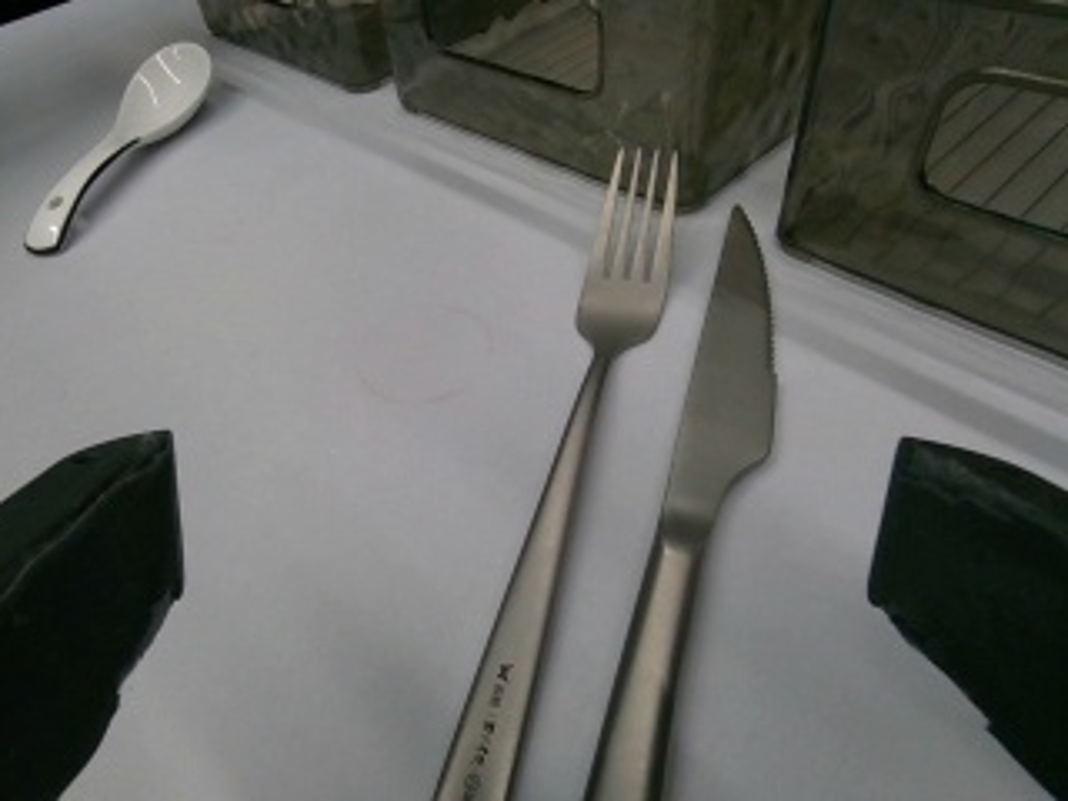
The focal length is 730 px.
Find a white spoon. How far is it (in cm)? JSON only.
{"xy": [168, 88], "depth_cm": 33.1}
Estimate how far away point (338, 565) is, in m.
0.165
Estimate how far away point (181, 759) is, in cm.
14.1
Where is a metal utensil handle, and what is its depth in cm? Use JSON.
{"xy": [635, 742], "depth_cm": 13.0}
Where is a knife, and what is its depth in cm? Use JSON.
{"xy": [729, 415], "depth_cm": 17.3}
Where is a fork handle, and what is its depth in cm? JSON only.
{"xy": [482, 759], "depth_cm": 13.2}
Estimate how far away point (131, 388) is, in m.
0.217
